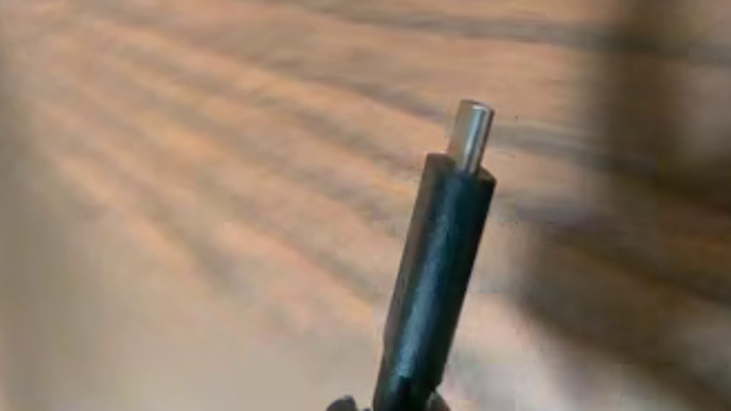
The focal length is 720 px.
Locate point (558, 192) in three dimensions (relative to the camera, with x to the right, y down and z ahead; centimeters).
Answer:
(2.7, -0.2, 10.0)

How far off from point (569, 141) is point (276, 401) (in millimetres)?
99

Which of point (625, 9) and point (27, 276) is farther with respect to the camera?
point (27, 276)

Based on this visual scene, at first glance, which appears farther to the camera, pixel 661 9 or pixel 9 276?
pixel 9 276

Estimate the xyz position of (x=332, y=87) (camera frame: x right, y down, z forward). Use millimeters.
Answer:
(-6, -21, 131)

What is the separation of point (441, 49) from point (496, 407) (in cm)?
5.7

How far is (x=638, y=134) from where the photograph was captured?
8.9 cm

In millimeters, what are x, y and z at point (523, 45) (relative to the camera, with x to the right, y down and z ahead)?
(22, -22, 99)

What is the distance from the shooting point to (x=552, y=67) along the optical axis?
9.7 cm

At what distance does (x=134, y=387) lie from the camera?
22.9 cm

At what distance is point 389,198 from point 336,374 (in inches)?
1.67

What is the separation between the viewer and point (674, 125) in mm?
86

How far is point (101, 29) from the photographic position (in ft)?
0.653

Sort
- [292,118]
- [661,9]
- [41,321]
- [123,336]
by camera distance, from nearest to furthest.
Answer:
1. [661,9]
2. [292,118]
3. [123,336]
4. [41,321]

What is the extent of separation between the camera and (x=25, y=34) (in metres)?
0.243

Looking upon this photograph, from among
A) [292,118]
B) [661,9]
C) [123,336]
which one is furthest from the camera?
[123,336]

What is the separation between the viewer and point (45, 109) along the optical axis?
242 millimetres

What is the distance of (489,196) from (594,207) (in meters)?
0.021

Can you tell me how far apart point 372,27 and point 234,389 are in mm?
102

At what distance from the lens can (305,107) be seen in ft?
0.451

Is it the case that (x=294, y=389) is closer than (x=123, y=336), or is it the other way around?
(x=294, y=389)

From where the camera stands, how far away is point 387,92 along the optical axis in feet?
0.395

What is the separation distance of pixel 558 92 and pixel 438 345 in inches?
1.49
